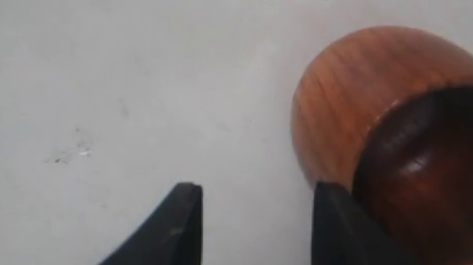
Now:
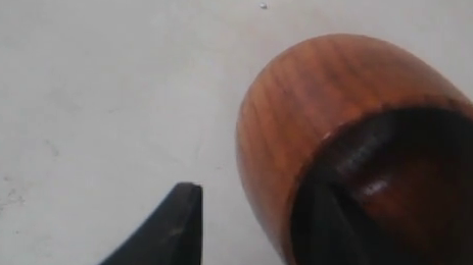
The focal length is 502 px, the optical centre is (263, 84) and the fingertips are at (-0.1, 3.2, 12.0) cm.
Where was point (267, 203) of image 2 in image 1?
[332, 164]
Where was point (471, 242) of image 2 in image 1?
out of view
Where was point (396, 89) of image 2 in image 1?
[457, 69]
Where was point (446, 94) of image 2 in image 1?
out of view
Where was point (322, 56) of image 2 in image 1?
[384, 41]
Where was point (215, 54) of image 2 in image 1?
[275, 36]
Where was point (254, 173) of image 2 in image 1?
[317, 138]
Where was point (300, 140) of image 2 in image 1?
[370, 108]
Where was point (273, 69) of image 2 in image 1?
[335, 51]
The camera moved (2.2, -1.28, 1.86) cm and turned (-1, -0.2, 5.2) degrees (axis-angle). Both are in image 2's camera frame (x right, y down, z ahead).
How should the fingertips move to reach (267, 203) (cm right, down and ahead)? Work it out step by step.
Match in image 1: (332, 164)
Lens distortion: small
Corrected for the turn = (332, 164) rotated by (1, 0.2, -5.2) degrees = (340, 148)
Shift in x = 340 − 267 = 73 px
Pixels from centre = 340 − 263 = 77 px
Depth = (focal length × move right − pixels from centre × move ahead) ÷ shift = (502 × 2.2 − 77 × 1.86) ÷ 73 = (1104.4 − 143.22) ÷ 73 = 961.18 ÷ 73 = 13.2 cm
Right of the camera = (x − centre x) × depth ÷ focal length = (267 − 263) × 13.2 ÷ 502 = 0.1 cm
Down from the camera = (y − centre y) × depth ÷ focal length = (203 − 84) × 13.2 ÷ 502 = 3.1 cm
From the fingertips = (right, down, depth) − fingertips = (0.1, 3.1, 13.2) − (-0.1, 3.2, 12.0) = (0.2, -0.1, 1.2) cm
Between the fingers? maybe
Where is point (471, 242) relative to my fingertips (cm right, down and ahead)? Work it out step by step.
Match in image 1: out of view, so can't triangulate
Depth by eye ≈ 14.9 cm
Right of the camera = (x − centre x) × depth ÷ focal length = (471 − 263) × 14.9 ÷ 502 = 6.2 cm
Down from the camera = (y − centre y) × depth ÷ focal length = (242 − 84) × 14.9 ÷ 502 = 4.7 cm
From the fingertips = (right, down, depth) − fingertips = (6.2, 4.7, 14.9) − (-0.1, 3.2, 12.0) = (6.3, 1.5, 2.9) cm
Between the fingers? no
